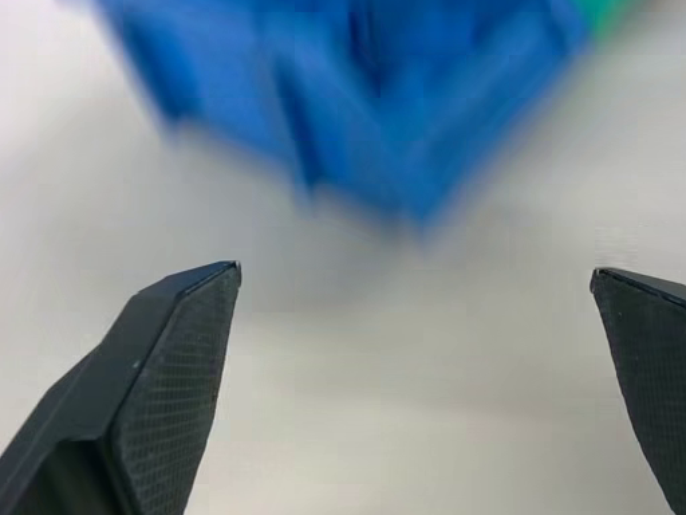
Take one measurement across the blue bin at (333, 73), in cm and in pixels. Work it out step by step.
Real size: about 17.9 cm
Endpoints: (138, 73), (558, 73)
Apparent size = 558 - 138 = 420 px
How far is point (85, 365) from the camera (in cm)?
6.5
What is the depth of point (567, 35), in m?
0.202
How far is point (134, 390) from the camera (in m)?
0.061
